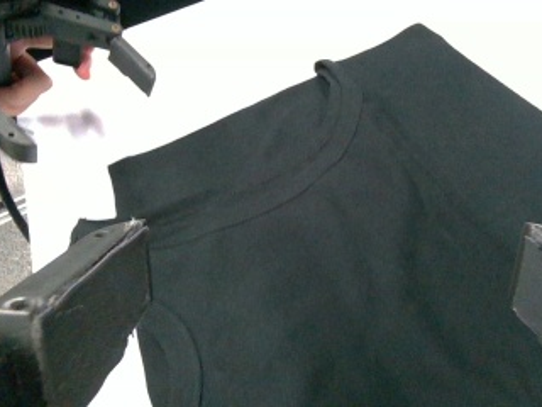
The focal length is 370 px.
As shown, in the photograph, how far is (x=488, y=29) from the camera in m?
0.33

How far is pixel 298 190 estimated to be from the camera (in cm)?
25.2

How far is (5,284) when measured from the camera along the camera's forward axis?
3.480ft

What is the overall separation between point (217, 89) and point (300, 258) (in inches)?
7.63

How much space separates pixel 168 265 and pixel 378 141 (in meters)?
0.17

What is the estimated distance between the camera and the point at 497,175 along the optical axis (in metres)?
0.24

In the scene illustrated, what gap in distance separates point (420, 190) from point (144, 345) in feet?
0.64

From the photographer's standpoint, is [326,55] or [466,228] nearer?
[466,228]

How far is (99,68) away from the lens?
393 mm

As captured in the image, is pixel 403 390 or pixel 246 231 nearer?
pixel 403 390

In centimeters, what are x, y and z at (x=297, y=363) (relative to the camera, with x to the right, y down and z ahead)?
(1.4, 8.3, 19.0)

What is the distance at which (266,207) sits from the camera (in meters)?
0.25

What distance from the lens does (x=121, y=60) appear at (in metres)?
0.28

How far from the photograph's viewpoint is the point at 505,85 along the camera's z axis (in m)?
0.28

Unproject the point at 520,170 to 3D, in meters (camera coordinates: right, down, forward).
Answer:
(0.167, -0.022, 0.235)

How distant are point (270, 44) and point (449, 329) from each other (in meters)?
0.30

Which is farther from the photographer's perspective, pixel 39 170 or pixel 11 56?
pixel 39 170

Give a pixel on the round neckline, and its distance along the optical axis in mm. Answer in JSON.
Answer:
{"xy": [332, 143], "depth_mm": 276}
